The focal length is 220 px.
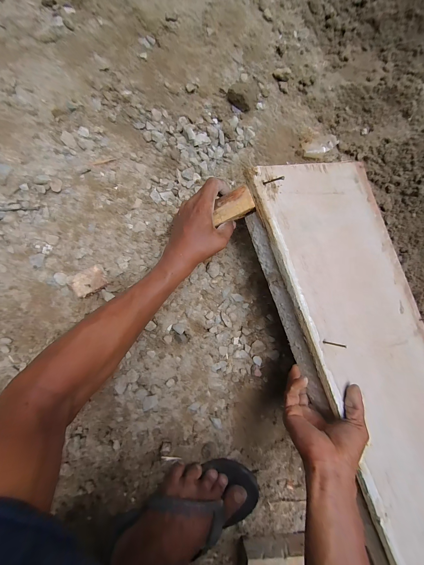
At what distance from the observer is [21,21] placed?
0.438 metres

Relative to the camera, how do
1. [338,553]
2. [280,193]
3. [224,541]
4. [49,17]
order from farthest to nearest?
[49,17], [224,541], [280,193], [338,553]

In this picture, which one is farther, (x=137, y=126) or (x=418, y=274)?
(x=418, y=274)

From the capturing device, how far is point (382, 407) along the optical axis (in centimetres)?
35.8

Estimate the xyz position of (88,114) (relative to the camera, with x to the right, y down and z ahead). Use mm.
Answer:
(-247, -338, 449)

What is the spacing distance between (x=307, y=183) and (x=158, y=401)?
43.8 cm

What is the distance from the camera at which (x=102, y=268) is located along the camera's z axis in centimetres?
37.4

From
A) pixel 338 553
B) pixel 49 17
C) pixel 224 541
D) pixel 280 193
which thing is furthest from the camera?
pixel 49 17

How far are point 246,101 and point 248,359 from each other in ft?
1.708

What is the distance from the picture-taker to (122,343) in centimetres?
25.1

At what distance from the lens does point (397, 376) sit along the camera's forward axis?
394 mm

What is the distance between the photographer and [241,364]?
16.20 inches

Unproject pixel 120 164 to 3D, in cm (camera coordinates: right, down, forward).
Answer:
(-17.6, -22.8, 43.1)

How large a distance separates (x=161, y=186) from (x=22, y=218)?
9.78 inches

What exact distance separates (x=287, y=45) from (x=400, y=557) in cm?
94.7

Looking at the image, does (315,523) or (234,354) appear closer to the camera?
(315,523)

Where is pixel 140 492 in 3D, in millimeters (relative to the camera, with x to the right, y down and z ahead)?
(-116, 341, 364)

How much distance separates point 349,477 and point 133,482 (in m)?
0.325

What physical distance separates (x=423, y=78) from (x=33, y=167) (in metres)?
0.812

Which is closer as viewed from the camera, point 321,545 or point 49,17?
point 321,545

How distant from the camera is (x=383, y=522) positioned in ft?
1.026

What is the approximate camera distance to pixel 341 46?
1.652ft

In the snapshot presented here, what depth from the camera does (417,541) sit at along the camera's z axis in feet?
1.127
